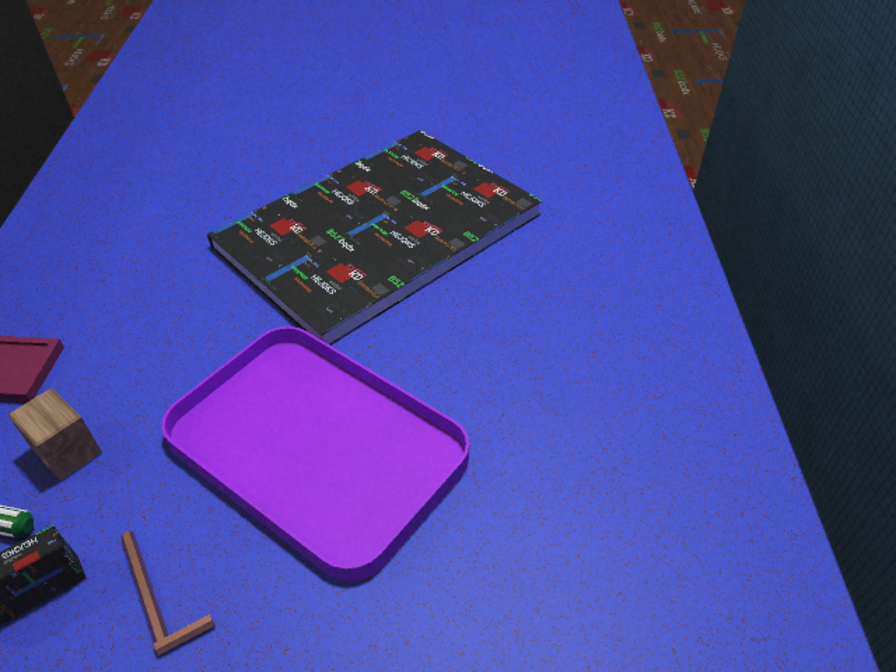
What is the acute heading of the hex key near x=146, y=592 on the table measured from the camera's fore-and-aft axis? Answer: 30 deg
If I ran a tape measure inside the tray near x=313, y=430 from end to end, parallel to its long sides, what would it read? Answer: 18 centimetres
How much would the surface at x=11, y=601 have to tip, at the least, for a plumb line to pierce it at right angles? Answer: 90 deg
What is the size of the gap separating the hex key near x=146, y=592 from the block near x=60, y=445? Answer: 7 centimetres
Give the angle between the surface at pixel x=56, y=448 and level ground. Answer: 90 deg
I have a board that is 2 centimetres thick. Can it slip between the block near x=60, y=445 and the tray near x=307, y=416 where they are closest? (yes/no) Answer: yes
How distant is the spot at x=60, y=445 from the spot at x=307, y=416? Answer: 15 centimetres
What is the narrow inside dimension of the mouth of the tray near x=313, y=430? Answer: 12 centimetres
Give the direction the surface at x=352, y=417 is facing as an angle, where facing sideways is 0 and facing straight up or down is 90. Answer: 90 deg
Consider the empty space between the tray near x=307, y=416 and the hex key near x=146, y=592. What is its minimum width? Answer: 5 centimetres
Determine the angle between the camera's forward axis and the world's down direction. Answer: 44 deg
